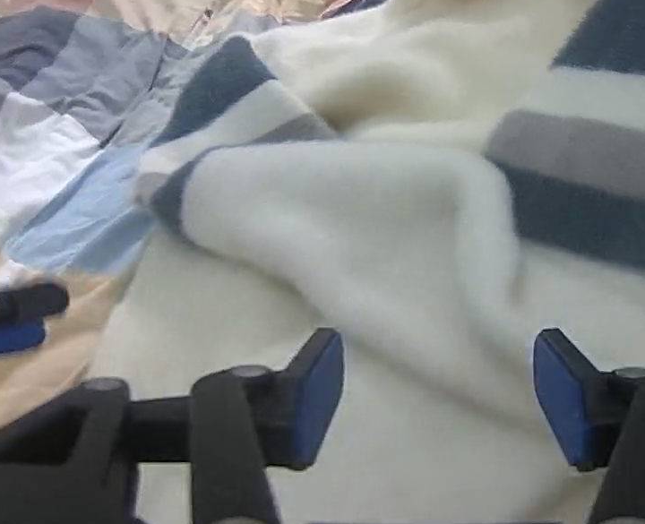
**Question:** camera to point (173, 128) distance pls
[cm]
**Answer:** 46.6

**Question:** Is point (545, 207) more remote from the camera than point (156, 264)?
**Answer:** no

**Question:** in the picture how much farther away point (75, 303) is than point (570, 183)
[cm]
**Answer:** 20.3

**Question:** So how far away from us is point (127, 219) in this picture (cm)?
**Answer:** 51.8

**Question:** Tell me how far into the scene point (491, 36) sits, measured from the camera. [cm]
**Answer:** 43.5

